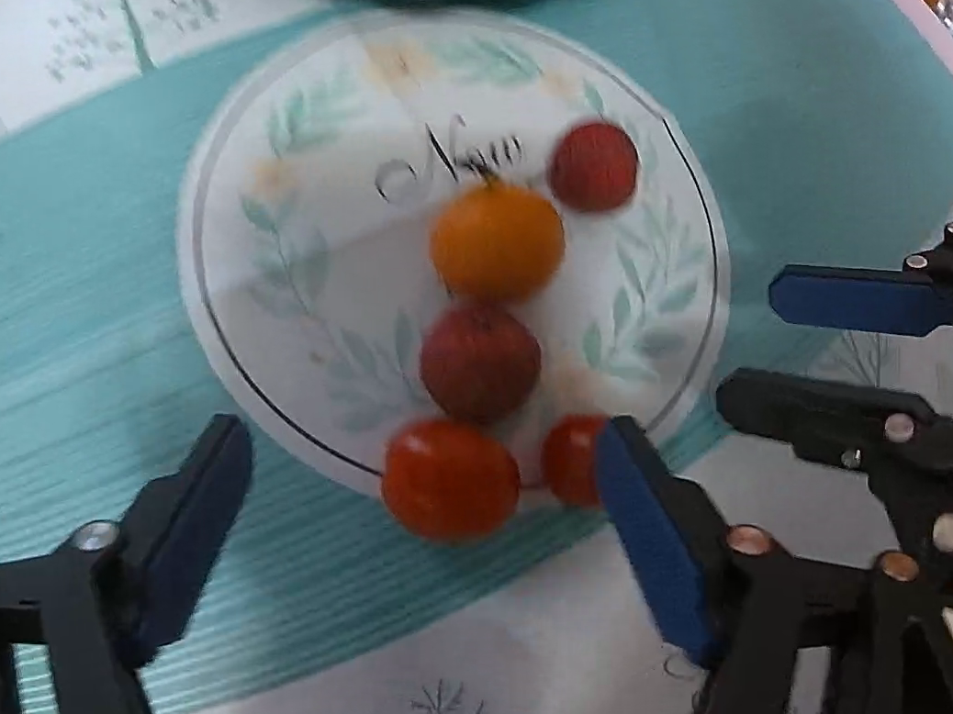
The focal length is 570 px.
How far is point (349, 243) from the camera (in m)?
0.19
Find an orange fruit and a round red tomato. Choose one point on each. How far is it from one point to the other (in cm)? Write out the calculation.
Orange fruit: pixel (496, 240), depth ≈ 15.4 cm
Round red tomato: pixel (450, 479), depth ≈ 13.5 cm
Difference across the image ≈ 6.2 cm
Depth difference = 15.4 − 13.5 = 1.9 cm
Distance = √(difference across the image² + depth difference²) = √(6.2² + 1.9²) = 6.5 cm
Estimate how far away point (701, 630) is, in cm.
5.8
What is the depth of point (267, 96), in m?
0.21
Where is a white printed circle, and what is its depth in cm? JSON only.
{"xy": [274, 245], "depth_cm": 18.3}
